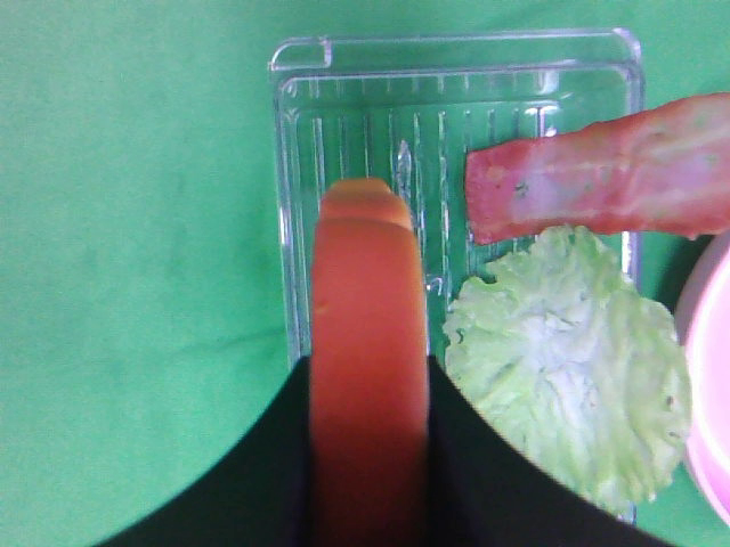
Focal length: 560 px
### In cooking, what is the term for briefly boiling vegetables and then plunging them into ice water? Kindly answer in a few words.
Blanching

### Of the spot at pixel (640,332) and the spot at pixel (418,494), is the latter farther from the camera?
No.

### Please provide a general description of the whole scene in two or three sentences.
A clear plastic tray rests on a green surface, with a pale green piece of lettuce and a reddish strip resembling bacon lying partly over it. Part of a pink, rounded object is visible at the right edge. A red-orange gripper finger with a dark base extends into view from the bottom.

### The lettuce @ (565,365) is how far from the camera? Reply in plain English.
Estimated at 0.250 metres.

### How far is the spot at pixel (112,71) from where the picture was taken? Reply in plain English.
Maybe 0.227 metres.

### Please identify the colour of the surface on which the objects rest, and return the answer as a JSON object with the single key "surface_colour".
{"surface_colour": "green"}

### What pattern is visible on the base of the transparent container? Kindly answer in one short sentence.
It has a pattern of parallel raised lines.

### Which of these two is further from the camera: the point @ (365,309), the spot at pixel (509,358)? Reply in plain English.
The spot at pixel (509,358) is further away.

